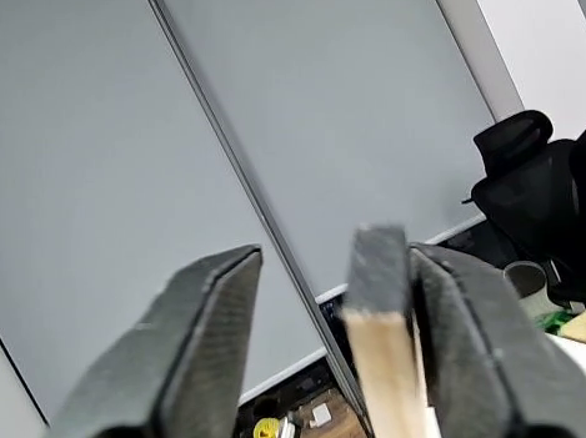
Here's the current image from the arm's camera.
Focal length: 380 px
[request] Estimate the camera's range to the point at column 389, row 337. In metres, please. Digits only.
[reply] 0.07
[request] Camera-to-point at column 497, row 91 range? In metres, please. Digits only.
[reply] 1.45
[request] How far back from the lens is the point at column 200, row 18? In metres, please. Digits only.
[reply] 1.49
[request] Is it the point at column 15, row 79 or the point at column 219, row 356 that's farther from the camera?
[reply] point at column 15, row 79
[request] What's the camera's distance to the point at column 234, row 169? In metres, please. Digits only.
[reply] 1.47
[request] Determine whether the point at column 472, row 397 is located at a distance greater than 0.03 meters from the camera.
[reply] Yes.
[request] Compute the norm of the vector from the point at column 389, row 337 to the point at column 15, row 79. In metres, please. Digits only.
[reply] 1.66
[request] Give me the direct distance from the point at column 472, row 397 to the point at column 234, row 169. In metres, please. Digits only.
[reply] 1.45
